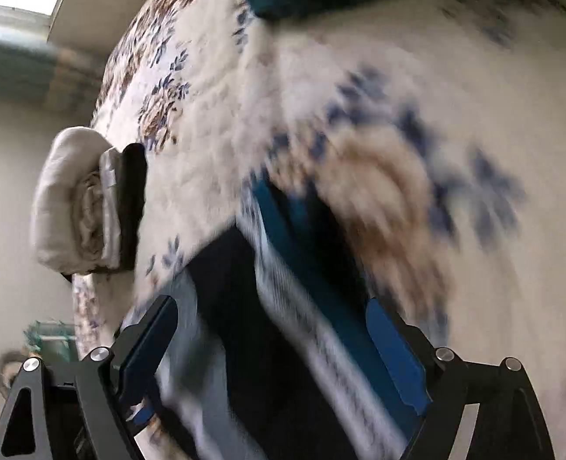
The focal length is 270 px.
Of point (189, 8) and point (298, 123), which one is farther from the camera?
point (189, 8)

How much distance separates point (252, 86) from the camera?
26.2 centimetres

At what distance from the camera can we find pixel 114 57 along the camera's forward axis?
3.191ft

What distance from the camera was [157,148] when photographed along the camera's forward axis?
391 mm

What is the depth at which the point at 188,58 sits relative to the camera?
0.369m

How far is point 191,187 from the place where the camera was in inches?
12.59

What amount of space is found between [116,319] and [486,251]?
622 millimetres

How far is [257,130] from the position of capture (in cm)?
25.5

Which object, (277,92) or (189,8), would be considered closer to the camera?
(277,92)

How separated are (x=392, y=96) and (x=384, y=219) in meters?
0.092

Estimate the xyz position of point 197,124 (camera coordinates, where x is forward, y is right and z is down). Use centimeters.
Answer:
(32.1, -11.3, -14.1)

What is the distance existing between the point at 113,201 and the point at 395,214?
44.0 cm

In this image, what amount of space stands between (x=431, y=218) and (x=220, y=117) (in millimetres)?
255

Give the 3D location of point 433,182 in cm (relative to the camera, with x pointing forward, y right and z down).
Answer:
(15.2, 9.9, -3.0)

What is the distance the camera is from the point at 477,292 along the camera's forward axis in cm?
13.0

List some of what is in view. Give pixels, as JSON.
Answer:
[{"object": "garment", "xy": [273, 343]}]

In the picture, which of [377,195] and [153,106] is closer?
[377,195]

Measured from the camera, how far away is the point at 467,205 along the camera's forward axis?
136 mm
